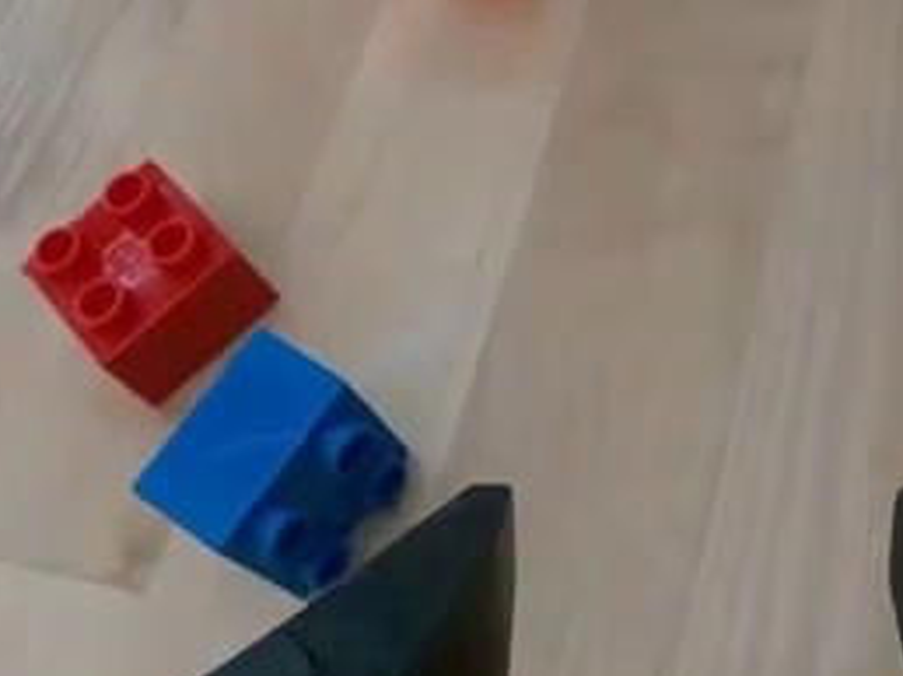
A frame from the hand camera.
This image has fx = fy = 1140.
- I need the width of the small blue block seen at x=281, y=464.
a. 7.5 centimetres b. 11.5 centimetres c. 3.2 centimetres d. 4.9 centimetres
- c
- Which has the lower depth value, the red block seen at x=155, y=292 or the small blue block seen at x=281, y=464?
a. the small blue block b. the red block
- a
